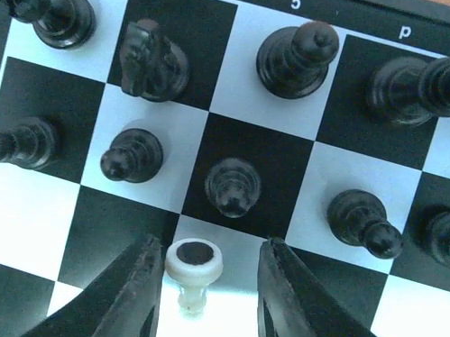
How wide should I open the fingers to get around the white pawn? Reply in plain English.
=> Close to 0.013 m.
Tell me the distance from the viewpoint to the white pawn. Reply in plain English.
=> It's roughly 0.092 m from the lens.
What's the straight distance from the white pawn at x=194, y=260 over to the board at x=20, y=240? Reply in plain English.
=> Approximately 0.057 m.
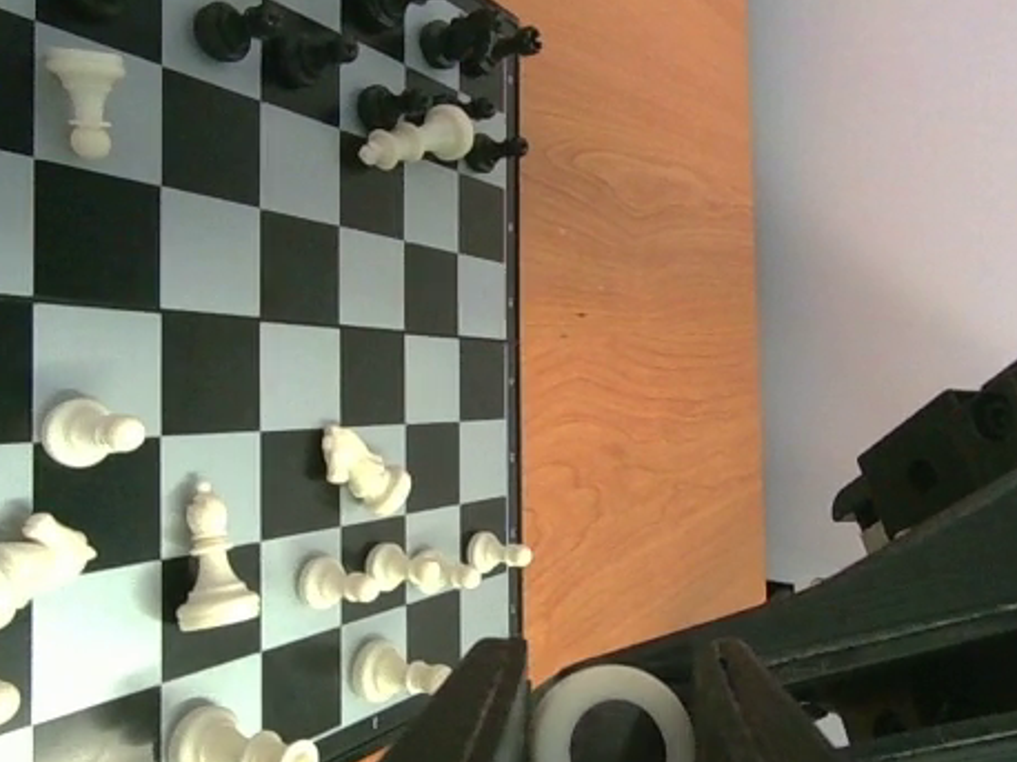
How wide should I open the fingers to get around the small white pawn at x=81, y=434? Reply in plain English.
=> Close to 0.018 m.
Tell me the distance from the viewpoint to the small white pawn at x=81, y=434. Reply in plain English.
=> It's roughly 0.196 m from the lens.
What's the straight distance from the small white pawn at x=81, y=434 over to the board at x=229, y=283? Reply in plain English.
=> Approximately 0.061 m.
